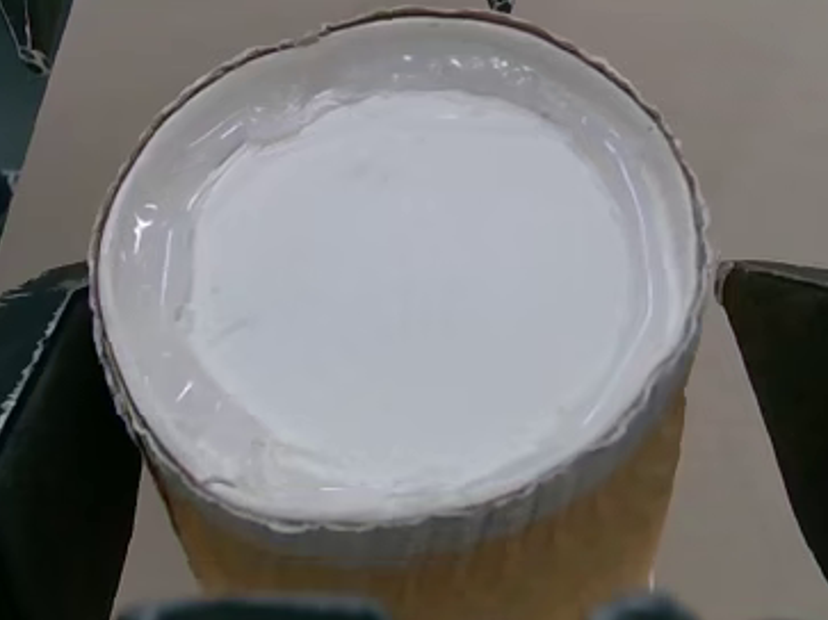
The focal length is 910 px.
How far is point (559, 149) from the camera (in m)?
0.081
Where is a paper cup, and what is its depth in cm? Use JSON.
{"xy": [400, 260], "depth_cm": 7.5}
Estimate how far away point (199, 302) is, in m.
0.073
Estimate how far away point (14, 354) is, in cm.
7.2
